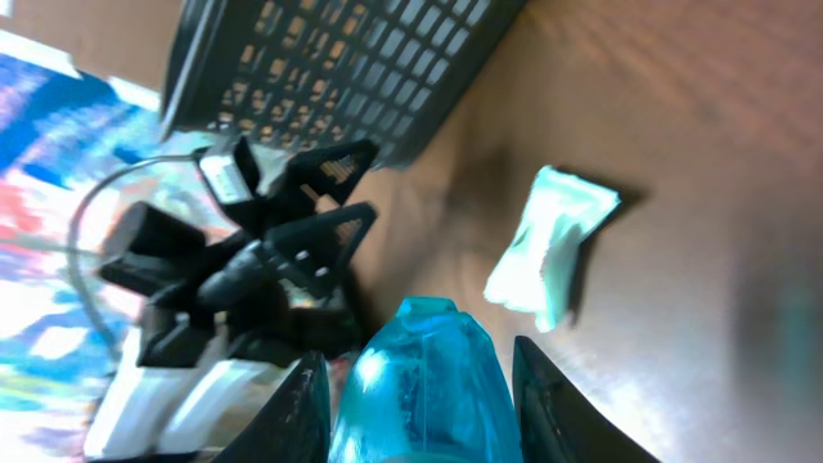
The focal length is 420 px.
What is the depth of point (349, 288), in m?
0.586
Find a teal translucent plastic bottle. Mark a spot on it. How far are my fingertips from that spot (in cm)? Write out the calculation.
Where the fingertips would meet: at (406, 383), depth ≈ 9.5 cm
Teal translucent plastic bottle: at (427, 409), depth ≈ 7.1 cm
Forward = object depth - fingertip depth = 7.1 - 9.5 = -2.4 cm
Right of the fingertips ≈ 0.4 cm
Down from the fingertips ≈ -0.4 cm
Straight-line distance = √(forward² + right² + down²) = √((-2.4)² + 0.4² + (-0.4)²) = 2.5 cm
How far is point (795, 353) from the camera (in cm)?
22.3
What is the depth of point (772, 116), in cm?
25.5
